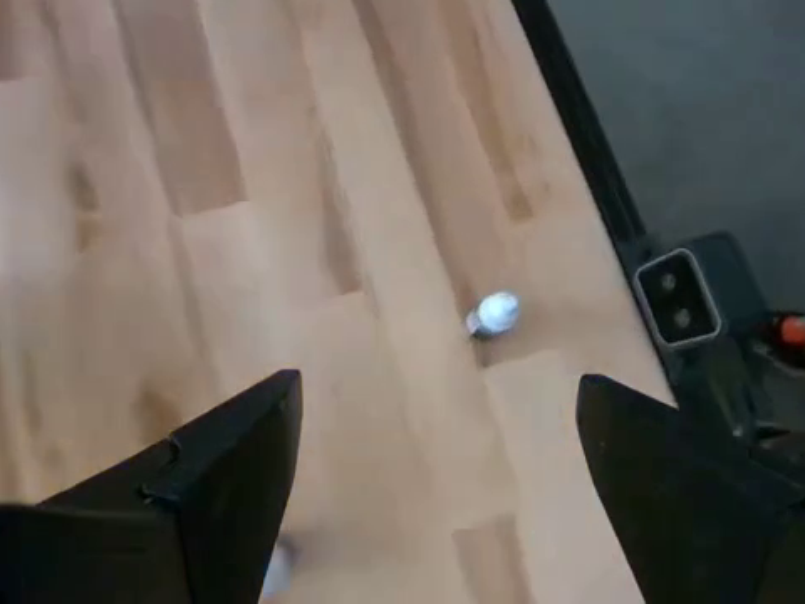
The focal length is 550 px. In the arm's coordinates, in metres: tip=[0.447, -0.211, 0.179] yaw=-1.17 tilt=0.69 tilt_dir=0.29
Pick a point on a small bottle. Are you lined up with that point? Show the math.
Small bottle: pixel (492, 317)
Going straight down, the gripper lands at: (396, 457)
Offset right in the image ≈ 0.041 m
Offset up in the image ≈ 0.058 m
Image right, in the arm's axes = (cos(yaw), sin(yaw)) = (cos(-1.17), sin(-1.17)) = (0.390, -0.921)
Image up, in the arm's axes = (-sin(yaw), cos(yaw)) = (0.921, 0.390)
Move = offset right * image right + offset up * image up = 0.041 * (0.390, -0.921) + 0.058 * (0.921, 0.390) = (0.069, -0.015) m
Goal = tip + move = (0.447, -0.211) + (0.069, -0.015) = (0.516, -0.226) m
Distance to move = sqrt(0.069^2 + (-0.015)^2) = 0.071 m
Lined up (within 0.02 m)? 0.071 >= 0.02, so no
